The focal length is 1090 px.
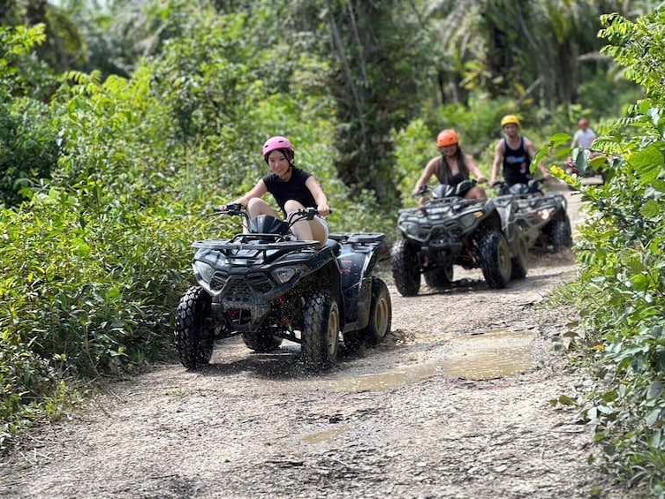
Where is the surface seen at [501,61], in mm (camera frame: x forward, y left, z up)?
(37272, -5794, 6461)

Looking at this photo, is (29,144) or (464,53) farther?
(464,53)

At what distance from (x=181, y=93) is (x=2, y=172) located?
3.62m

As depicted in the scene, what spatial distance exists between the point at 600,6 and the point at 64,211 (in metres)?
31.5

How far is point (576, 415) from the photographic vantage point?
554 centimetres

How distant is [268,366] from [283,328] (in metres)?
0.33

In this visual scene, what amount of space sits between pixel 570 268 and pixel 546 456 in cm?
778

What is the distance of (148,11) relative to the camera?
2690 centimetres

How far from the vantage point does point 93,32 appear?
43735 mm

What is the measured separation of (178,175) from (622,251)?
23.3 feet

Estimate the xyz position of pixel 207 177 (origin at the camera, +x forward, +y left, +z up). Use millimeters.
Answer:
(13174, 1511, 868)

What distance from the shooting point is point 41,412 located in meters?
6.73

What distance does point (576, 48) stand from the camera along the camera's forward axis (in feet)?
133

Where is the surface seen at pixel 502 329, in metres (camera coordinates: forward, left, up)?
(8.70, -1.36, -0.64)

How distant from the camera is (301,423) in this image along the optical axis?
6.28m

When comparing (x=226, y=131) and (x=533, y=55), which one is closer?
(x=226, y=131)

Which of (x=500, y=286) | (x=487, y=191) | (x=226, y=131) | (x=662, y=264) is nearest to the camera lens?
(x=662, y=264)

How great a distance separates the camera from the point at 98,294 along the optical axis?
8018 mm

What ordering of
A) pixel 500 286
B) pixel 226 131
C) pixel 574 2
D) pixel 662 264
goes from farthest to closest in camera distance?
pixel 574 2, pixel 226 131, pixel 500 286, pixel 662 264

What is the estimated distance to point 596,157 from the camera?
6.16 metres

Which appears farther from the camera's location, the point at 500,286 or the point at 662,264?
the point at 500,286

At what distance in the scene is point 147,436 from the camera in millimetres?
6240

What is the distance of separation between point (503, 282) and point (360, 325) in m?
3.39
